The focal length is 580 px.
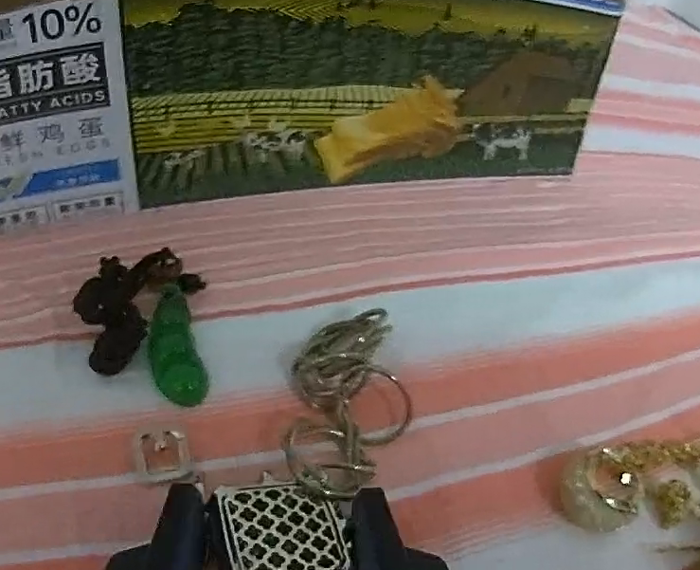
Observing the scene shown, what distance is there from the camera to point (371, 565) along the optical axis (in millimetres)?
92

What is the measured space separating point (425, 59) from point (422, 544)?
0.487 ft

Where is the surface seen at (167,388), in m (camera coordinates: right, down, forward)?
(-0.046, 0.026, 0.141)

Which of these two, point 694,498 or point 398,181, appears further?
point 398,181

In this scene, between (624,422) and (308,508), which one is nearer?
(308,508)

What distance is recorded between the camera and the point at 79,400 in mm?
136

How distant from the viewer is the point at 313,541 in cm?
10.9

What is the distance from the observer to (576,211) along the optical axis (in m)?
0.235

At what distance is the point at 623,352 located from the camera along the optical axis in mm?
179

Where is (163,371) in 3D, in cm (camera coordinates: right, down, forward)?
(-4.8, 2.2, 14.4)

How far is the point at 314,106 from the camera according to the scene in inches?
7.33

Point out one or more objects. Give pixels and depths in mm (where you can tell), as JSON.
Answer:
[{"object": "limp cord", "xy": [341, 393]}, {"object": "open cardboard box", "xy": [242, 108], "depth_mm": 178}, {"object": "lattice-patterned metal pendant", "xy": [284, 546], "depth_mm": 107}]

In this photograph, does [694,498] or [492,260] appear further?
[492,260]

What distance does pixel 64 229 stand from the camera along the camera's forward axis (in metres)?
0.182

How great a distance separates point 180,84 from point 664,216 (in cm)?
21.9

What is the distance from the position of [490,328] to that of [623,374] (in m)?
0.048

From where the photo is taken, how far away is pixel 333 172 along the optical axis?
0.686 feet

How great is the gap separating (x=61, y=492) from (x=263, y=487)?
4.9cm
